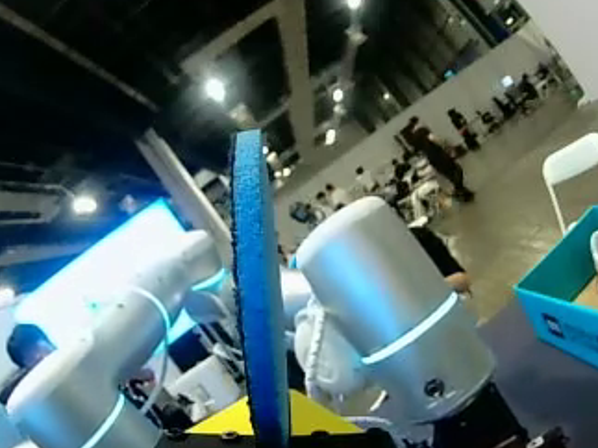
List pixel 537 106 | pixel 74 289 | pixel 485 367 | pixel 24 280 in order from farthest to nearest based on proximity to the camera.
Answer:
pixel 537 106 → pixel 24 280 → pixel 74 289 → pixel 485 367

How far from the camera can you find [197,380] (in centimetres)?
396.4

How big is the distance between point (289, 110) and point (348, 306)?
7.218 m

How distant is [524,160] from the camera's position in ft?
16.335

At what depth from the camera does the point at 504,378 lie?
26.91 inches

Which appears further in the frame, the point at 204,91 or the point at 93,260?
the point at 204,91

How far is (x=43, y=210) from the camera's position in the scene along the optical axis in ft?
16.147

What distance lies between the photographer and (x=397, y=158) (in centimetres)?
697.1

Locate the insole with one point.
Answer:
[256, 350]

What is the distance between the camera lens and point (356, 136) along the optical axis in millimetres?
7361

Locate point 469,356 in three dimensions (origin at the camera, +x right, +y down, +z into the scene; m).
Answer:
(0.135, 0.101, 0.272)

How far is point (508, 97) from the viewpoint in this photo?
6.626 metres

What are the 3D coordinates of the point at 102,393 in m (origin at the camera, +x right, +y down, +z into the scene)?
(-0.212, 0.182, 0.355)

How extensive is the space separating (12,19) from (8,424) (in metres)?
4.625

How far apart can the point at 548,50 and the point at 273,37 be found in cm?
492.0

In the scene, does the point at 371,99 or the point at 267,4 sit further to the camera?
the point at 371,99

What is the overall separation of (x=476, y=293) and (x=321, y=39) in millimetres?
5519

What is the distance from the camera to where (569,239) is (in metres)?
0.711
